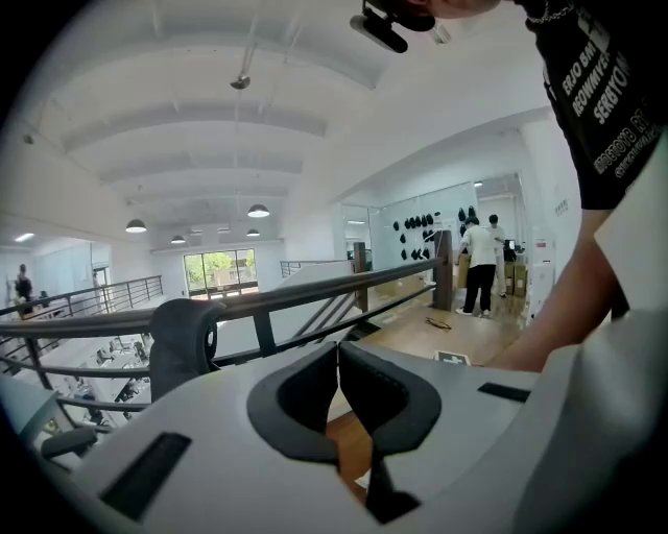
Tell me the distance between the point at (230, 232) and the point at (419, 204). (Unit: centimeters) My estimate is 593.5 centimeters.
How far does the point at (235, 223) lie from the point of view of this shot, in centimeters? Roughly 498.0 centimeters.
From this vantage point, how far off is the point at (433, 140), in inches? About 47.1 inches from the camera.
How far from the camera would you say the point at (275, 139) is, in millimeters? Somewhere near 2641 millimeters.
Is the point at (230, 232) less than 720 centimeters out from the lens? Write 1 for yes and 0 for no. 1
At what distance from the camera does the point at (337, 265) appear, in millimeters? I'd estimate 2486 millimeters.
